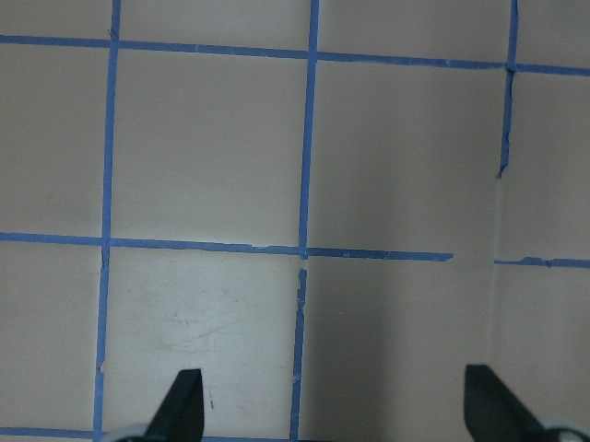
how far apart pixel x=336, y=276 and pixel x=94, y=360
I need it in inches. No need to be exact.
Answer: 12in.
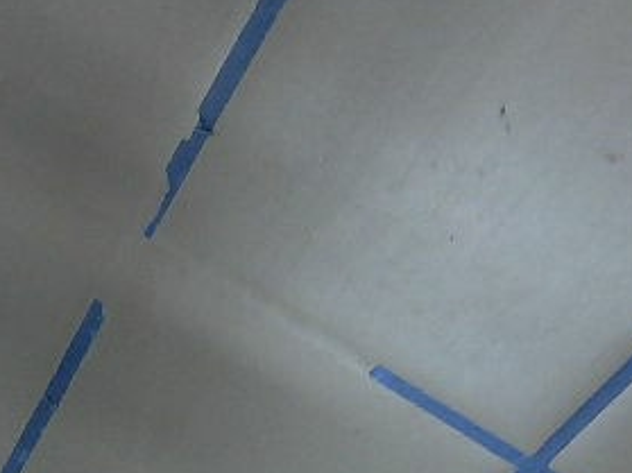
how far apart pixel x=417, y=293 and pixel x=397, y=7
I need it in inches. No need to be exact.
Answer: 6in.
